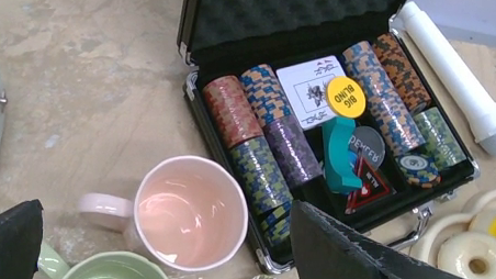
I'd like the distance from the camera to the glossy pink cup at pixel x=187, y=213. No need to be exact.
0.40 m

